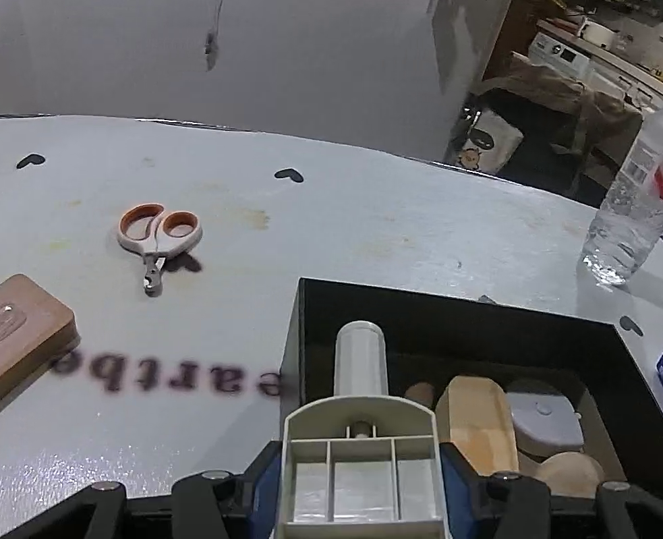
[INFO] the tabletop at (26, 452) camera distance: 205 mm
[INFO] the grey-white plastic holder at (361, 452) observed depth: 136 mm
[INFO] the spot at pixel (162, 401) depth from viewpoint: 251 mm
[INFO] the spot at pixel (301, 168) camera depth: 495 mm
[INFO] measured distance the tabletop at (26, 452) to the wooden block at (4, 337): 69 mm
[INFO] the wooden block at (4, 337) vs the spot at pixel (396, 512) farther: The wooden block at (4, 337)
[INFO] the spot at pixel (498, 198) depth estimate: 549 mm
